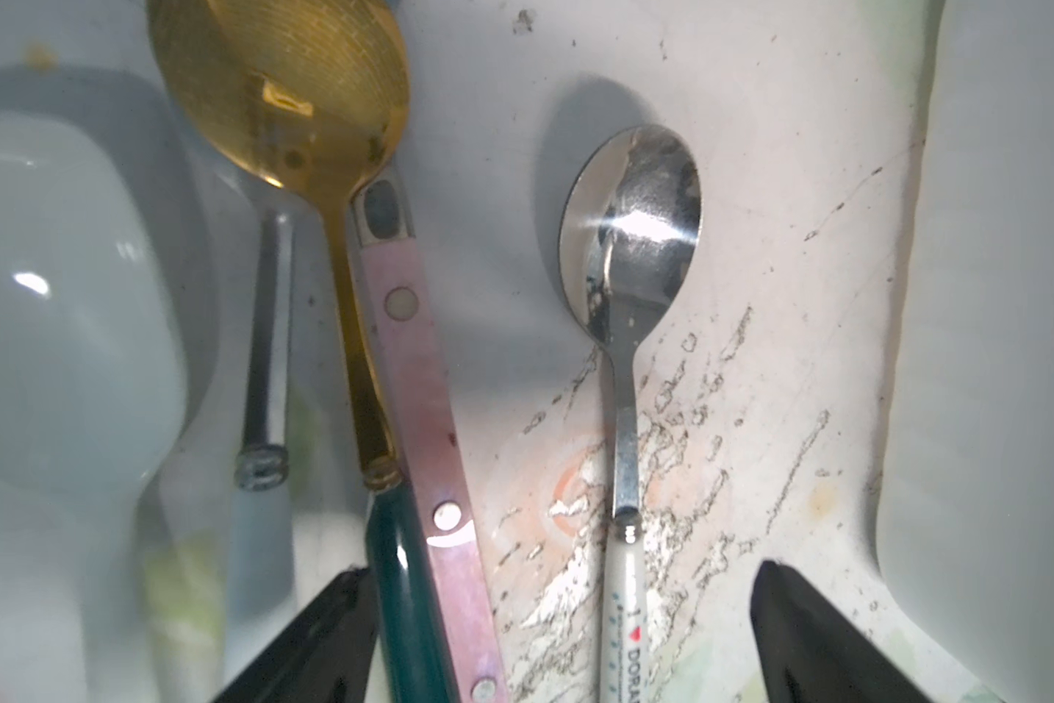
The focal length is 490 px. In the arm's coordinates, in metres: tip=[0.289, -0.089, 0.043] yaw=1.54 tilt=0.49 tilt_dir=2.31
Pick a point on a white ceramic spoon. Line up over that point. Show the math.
White ceramic spoon: at (11, 298)
Spot straight below the gripper: (520, 484)
Offset right in the picture ≈ -0.086 m
Offset up in the picture ≈ 0.051 m
Picture right, in the arm's axes = (cos(yaw), sin(yaw)) = (cos(1.54), sin(1.54)) = (0.031, 1.000)
Picture up, in the arm's axes = (-sin(yaw), cos(yaw)) = (-1.000, 0.031)
Move = offset right · picture right + offset up · picture up = -0.086 · (0.031, 1.000) + 0.051 · (-1.000, 0.031) = (-0.054, -0.084) m
Target = tip + move = (0.289, -0.089) + (-0.054, -0.084) = (0.235, -0.173) m
Length of the move = √((-0.054)² + (-0.084)²) = 0.100 m
Lined up already (within 0.02 m)? 0.100 ≥ 0.02, so no
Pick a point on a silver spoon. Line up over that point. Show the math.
Silver spoon: at (632, 227)
Spot straight below the gripper: (520, 484)
Offset right in the picture ≈ 0.019 m
Offset up in the picture ≈ 0.061 m
Picture right, in the arm's axes = (cos(yaw), sin(yaw)) = (cos(1.54), sin(1.54)) = (0.031, 1.000)
Picture up, in the arm's axes = (-sin(yaw), cos(yaw)) = (-1.000, 0.031)
Move = offset right · picture right + offset up · picture up = 0.019 · (0.031, 1.000) + 0.061 · (-1.000, 0.031) = (-0.060, 0.021) m
Target = tip + move = (0.289, -0.089) + (-0.060, 0.021) = (0.229, -0.068) m
Length of the move = √((-0.060)² + 0.021²) = 0.064 m
Lined up already (within 0.02 m)? 0.064 ≥ 0.02, so no
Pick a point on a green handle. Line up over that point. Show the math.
Green handle: at (277, 51)
Spot straight below the gripper: (520, 484)
Offset right in the picture ≈ -0.046 m
Offset up in the picture ≈ 0.089 m
Picture right, in the arm's axes = (cos(yaw), sin(yaw)) = (cos(1.54), sin(1.54)) = (0.031, 1.000)
Picture up, in the arm's axes = (-sin(yaw), cos(yaw)) = (-1.000, 0.031)
Move = offset right · picture right + offset up · picture up = -0.046 · (0.031, 1.000) + 0.089 · (-1.000, 0.031) = (-0.090, -0.043) m
Target = tip + move = (0.289, -0.089) + (-0.090, -0.043) = (0.199, -0.132) m
Length of the move = √((-0.090)² + (-0.043)²) = 0.100 m
Lined up already (within 0.02 m)? 0.100 ≥ 0.02, so no
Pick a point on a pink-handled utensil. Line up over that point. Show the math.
Pink-handled utensil: at (409, 359)
Spot straight below the gripper: (520, 484)
Offset right in the picture ≈ -0.026 m
Offset up in the picture ≈ 0.036 m
Picture right, in the arm's axes = (cos(yaw), sin(yaw)) = (cos(1.54), sin(1.54)) = (0.031, 1.000)
Picture up, in the arm's axes = (-sin(yaw), cos(yaw)) = (-1.000, 0.031)
Move = offset right · picture right + offset up · picture up = -0.026 · (0.031, 1.000) + 0.036 · (-1.000, 0.031) = (-0.037, -0.025) m
Target = tip + move = (0.289, -0.089) + (-0.037, -0.025) = (0.252, -0.114) m
Length of the move = √((-0.037)² + (-0.025)²) = 0.045 m
Lined up already (within 0.02 m)? 0.045 ≥ 0.02, so no
